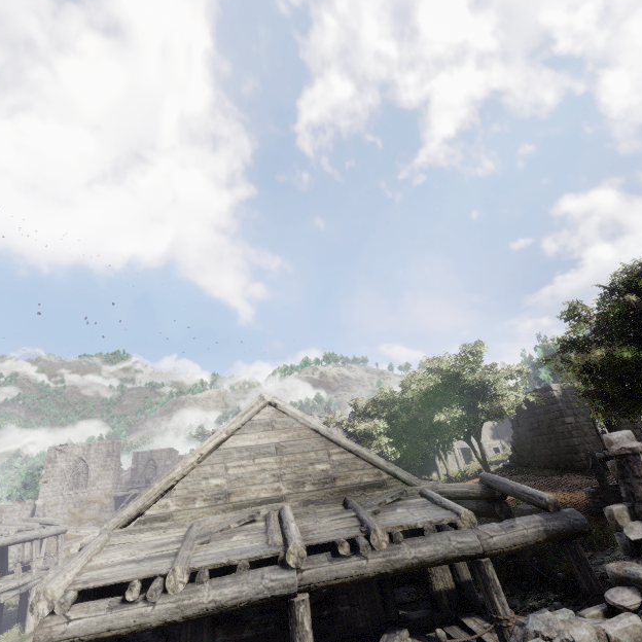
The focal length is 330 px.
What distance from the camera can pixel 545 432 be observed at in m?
21.9

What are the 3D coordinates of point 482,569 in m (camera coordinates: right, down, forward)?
(3.51, 5.46, 7.21)

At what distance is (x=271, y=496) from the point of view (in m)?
9.22

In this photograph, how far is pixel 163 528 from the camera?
826cm

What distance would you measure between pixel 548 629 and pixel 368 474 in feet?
17.0

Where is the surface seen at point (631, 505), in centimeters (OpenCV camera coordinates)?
(628, 378, 673)

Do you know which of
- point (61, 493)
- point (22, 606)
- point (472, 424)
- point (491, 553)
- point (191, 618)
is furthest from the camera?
point (61, 493)

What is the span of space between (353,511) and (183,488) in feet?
15.2

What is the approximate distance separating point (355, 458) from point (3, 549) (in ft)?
82.4

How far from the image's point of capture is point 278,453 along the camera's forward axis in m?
9.69

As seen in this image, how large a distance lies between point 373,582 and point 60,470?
36.0 m

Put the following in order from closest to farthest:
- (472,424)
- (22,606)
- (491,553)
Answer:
(491,553) → (472,424) → (22,606)

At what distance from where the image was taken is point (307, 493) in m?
9.38

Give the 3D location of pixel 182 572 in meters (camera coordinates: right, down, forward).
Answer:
(-2.66, 4.85, 6.27)

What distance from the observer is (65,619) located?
5.72 meters

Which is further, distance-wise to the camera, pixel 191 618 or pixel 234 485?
pixel 234 485

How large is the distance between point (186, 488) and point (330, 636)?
16.6ft

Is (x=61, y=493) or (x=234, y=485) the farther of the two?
(x=61, y=493)

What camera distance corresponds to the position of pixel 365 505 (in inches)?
340

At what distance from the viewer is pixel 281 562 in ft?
21.7

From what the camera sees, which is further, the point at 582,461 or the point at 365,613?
the point at 582,461

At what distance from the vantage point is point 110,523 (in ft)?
27.3

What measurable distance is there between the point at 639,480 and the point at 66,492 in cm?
4124
